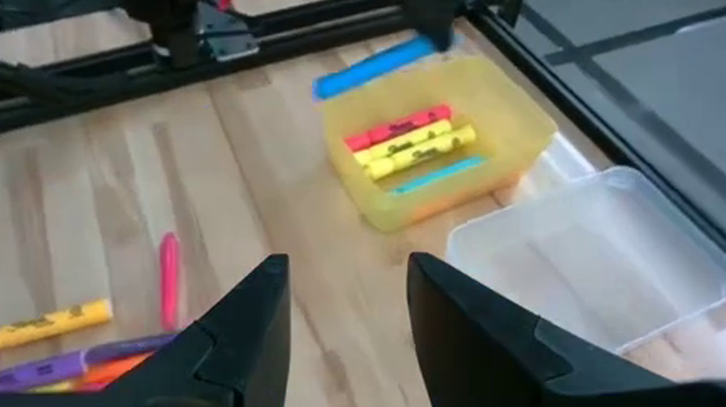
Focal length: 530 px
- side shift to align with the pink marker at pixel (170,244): Left by 0.132 meters.
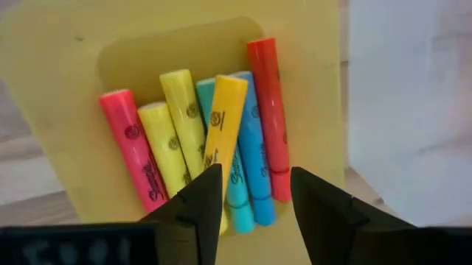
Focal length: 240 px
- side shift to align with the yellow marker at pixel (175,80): Left by 0.046 meters.
